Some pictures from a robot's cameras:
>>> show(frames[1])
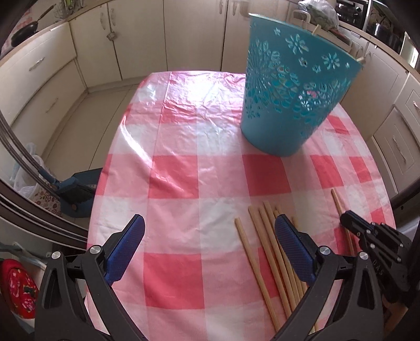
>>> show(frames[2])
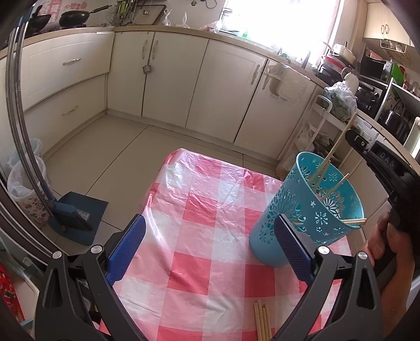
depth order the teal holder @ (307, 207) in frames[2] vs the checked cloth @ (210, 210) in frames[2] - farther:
the checked cloth
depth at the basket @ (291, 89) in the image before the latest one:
116 mm
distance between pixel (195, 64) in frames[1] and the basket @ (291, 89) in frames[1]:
1046 mm
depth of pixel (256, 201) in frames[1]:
169 mm
